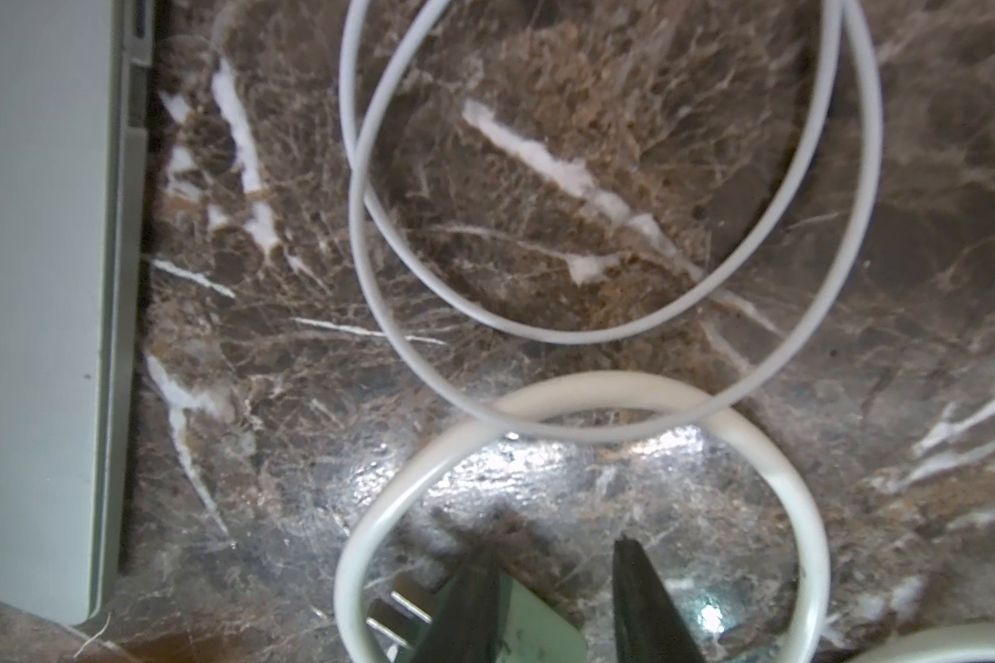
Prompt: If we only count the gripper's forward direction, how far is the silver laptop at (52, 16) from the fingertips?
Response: Moving straight along its axis, the tool tip reaches the level of the silver laptop at (52, 16) after 1.3 inches.

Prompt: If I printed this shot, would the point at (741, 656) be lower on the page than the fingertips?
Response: Yes.

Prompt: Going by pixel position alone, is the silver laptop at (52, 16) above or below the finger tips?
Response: In the frame, the silver laptop at (52, 16) is above the finger tips.

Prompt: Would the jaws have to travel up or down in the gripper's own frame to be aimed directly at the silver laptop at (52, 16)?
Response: In the gripper frame, pointing straight at the silver laptop at (52, 16) requires the gripper to move up.

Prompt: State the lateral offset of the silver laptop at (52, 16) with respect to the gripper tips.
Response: Measured left/right from the fingertips, the silver laptop at (52, 16) sits 3.8 inches to the left.

